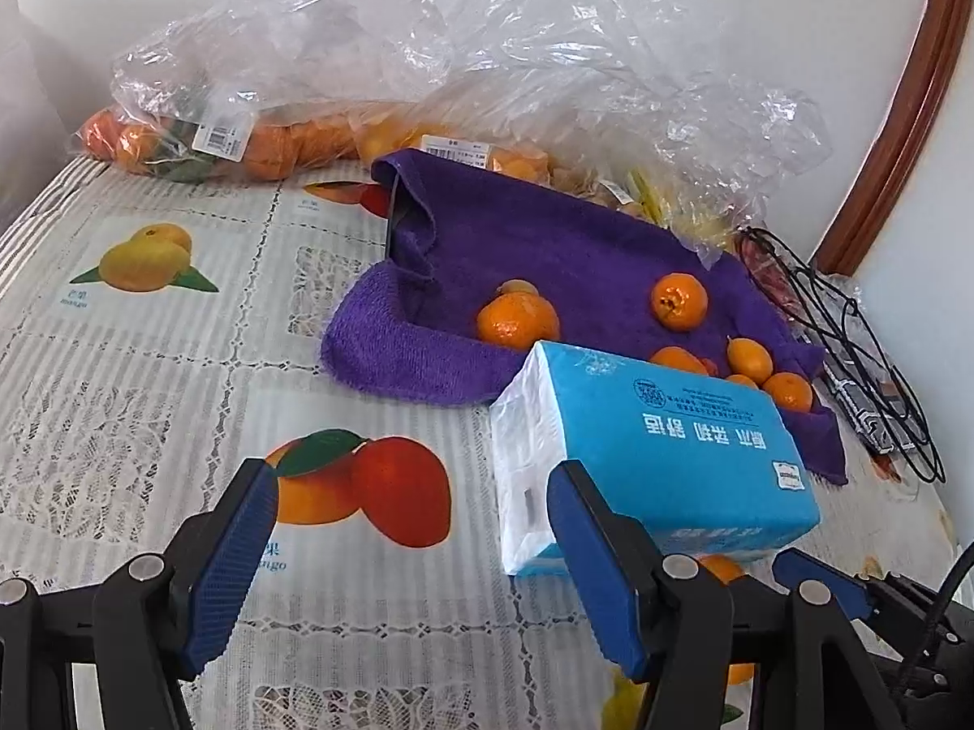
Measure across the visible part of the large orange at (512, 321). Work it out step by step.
Real span ≈ 4.1 cm
Edge pixels: (476, 328), (556, 314)
Span in pixels = √((556 - 476)² + (328 - 314)²) = 81 px
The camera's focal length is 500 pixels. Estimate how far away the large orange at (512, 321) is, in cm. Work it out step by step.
Distance from the camera = focal length · real span / span in pixels = 500 · 4.1 / 81 = 25.3 cm
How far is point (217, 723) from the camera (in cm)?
11.5
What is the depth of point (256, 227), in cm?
30.4
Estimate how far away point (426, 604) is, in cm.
16.7
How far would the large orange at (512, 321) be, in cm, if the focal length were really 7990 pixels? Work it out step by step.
Distance from the camera = focal length · real span / span in pixels = 7990 · 4.1 / 81 = 404.4 cm
